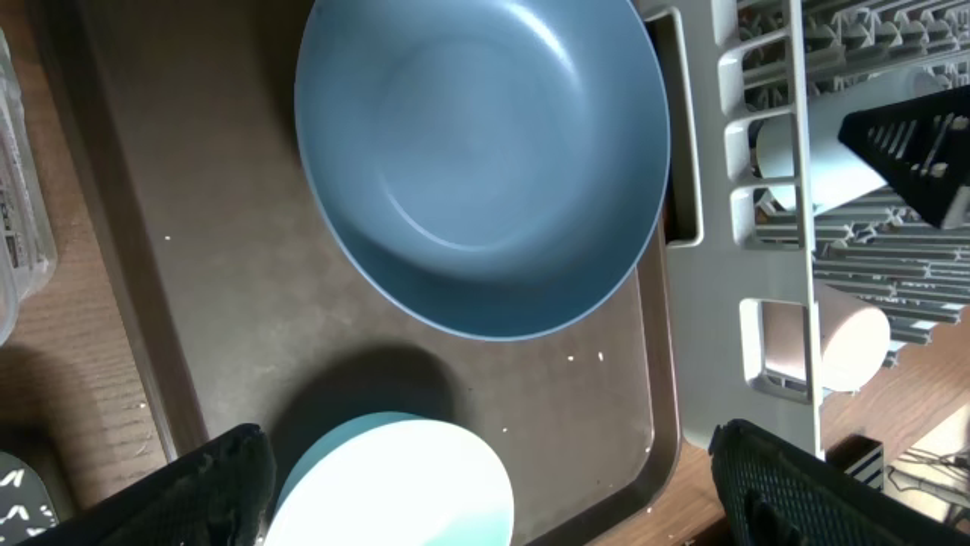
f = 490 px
how far is the brown tray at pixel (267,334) in front of gripper along the direction its pointing
About 12 centimetres.

Q: lateral offset of the brown tray from the end effector's fingertips.
Left: 10 centimetres.

